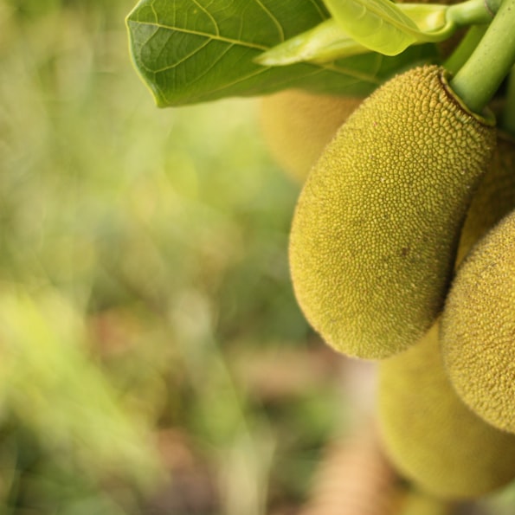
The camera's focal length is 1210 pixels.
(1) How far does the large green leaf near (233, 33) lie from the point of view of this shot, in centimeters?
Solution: 60
